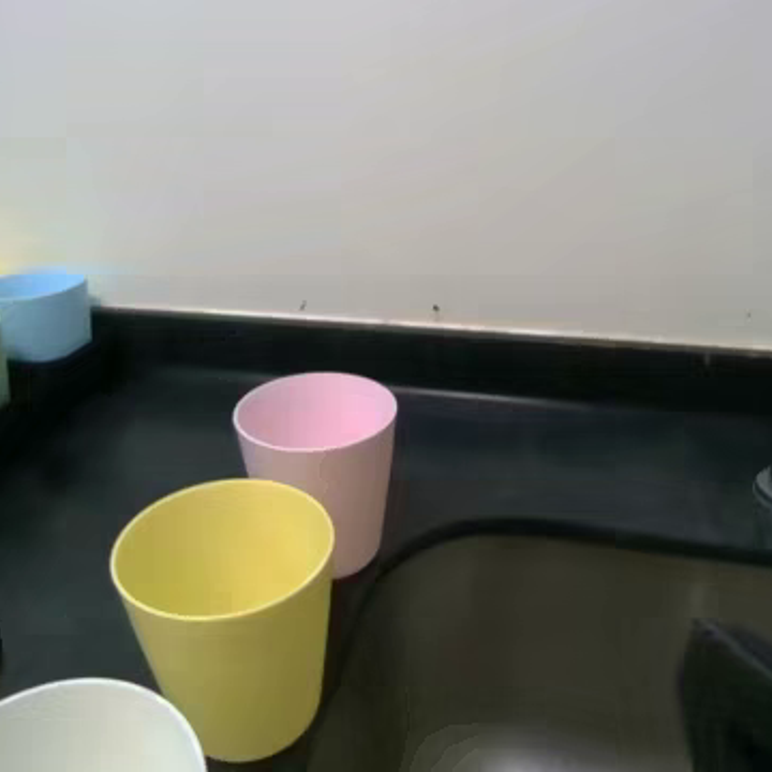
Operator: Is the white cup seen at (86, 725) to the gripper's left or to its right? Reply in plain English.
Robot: Hmm, left.
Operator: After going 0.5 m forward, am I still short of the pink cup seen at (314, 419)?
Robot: Nope.
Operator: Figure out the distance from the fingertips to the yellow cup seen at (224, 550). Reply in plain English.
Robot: Distance is 0.204 m.
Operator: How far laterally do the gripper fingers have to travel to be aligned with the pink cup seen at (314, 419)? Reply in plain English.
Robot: Maybe 0.030 m left.
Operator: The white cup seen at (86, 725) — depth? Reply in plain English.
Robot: Close to 0.238 m.
